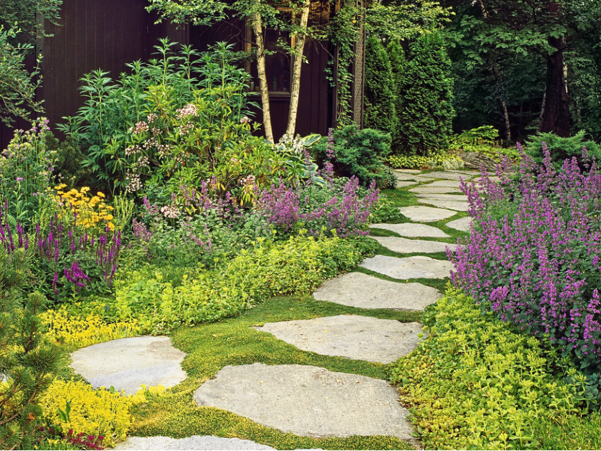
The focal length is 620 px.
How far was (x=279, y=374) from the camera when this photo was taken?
2.93 metres

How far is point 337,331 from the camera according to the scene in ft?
11.7

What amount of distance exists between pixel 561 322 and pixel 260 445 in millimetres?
1433

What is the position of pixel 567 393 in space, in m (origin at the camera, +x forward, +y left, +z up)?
(2.53, -1.10, -0.69)

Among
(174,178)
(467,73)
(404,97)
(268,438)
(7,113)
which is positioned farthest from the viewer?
(467,73)

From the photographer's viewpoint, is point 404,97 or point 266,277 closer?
point 266,277

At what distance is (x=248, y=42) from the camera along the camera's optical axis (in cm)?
842

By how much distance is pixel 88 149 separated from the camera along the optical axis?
616 centimetres

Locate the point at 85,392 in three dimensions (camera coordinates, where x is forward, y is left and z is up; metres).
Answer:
(2.48, 0.86, -0.67)

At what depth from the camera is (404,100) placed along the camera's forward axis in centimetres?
1275

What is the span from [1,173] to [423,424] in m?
3.91

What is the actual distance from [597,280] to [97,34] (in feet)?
22.4

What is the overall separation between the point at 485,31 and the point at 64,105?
31.8ft

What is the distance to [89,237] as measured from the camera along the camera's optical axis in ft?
15.0

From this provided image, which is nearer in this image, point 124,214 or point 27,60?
point 124,214

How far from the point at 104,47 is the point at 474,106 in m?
12.6

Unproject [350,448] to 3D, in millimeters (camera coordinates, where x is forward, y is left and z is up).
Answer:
(2297, -187, -831)

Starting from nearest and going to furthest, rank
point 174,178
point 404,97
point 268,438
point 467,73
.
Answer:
point 268,438 < point 174,178 < point 404,97 < point 467,73

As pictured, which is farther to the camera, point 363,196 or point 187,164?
point 363,196

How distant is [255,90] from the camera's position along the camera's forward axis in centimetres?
932

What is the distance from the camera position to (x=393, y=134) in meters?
12.3

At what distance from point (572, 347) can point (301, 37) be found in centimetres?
595

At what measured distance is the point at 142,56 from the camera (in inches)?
340
